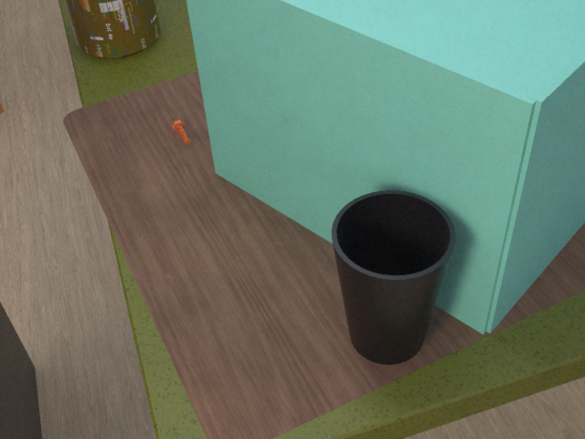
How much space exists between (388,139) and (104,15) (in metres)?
0.387

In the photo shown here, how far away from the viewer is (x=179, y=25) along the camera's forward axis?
0.808m

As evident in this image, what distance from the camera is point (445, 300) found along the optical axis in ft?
1.691

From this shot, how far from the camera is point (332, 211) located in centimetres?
54.9

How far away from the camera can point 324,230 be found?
0.570 m

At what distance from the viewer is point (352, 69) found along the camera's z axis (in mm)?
447

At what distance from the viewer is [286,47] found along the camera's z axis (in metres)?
0.477

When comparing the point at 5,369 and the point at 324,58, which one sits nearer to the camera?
the point at 324,58

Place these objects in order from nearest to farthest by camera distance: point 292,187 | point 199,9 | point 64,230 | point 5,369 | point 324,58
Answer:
point 324,58 → point 199,9 → point 292,187 → point 5,369 → point 64,230

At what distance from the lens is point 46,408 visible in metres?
1.549

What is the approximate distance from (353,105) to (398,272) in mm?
117

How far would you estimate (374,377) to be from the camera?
1.605ft

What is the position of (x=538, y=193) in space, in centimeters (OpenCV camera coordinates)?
(14.4, -1.5, 44.2)

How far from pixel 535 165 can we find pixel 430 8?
0.111 meters

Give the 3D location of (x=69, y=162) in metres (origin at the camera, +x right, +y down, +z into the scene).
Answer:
(-0.621, -0.159, 2.096)

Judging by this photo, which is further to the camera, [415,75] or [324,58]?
[324,58]

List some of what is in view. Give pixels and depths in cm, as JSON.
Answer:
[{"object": "bolt", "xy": [180, 129], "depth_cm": 67.0}]

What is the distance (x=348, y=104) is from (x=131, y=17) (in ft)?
1.167
